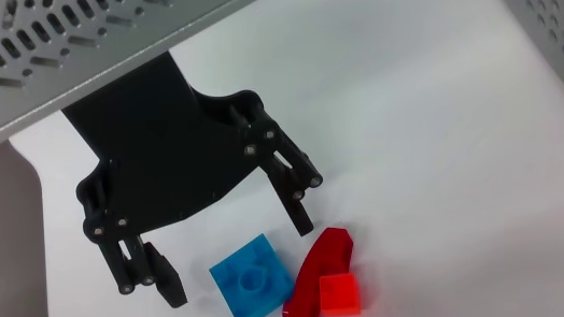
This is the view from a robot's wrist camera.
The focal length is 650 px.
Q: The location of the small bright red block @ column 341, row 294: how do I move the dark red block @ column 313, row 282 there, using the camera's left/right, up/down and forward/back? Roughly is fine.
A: 1 cm to the right, 0 cm down and 1 cm back
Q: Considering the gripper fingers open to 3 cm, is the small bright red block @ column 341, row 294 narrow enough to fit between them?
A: yes
